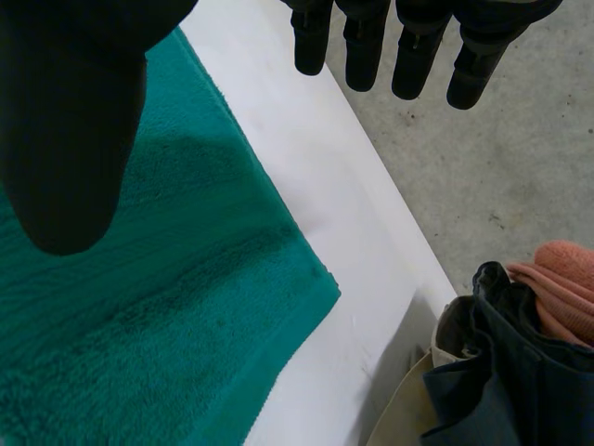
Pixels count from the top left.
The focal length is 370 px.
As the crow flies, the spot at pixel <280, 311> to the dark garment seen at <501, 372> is 5 in.
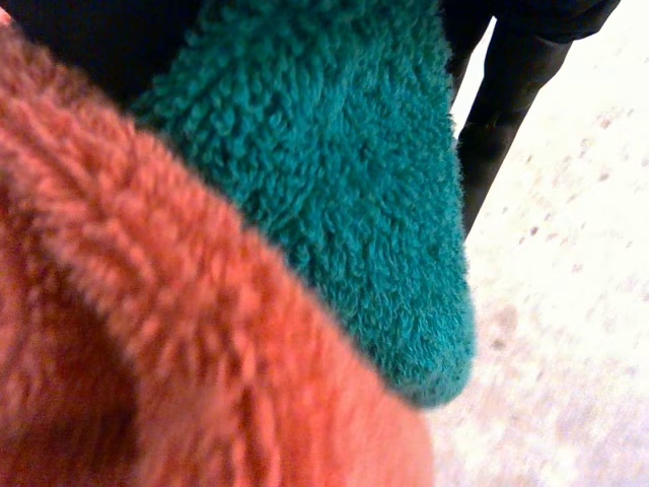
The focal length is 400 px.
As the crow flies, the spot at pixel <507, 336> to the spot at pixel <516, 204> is 6 in.
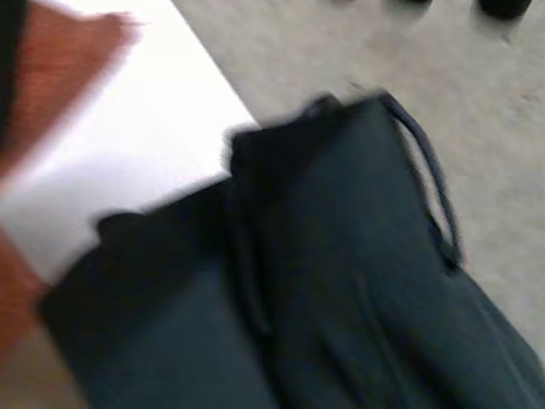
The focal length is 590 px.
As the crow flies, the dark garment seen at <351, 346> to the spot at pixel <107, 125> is 10 in.
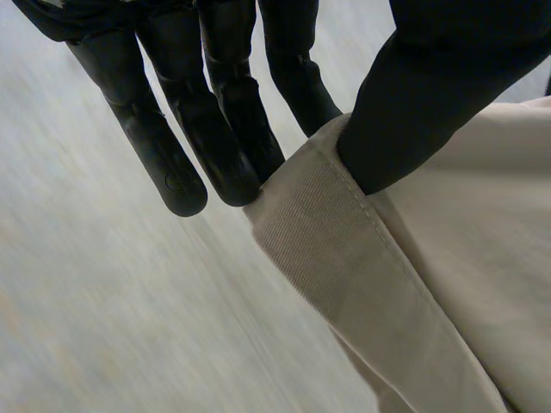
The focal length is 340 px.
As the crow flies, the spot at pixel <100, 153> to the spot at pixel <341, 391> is 28 in.
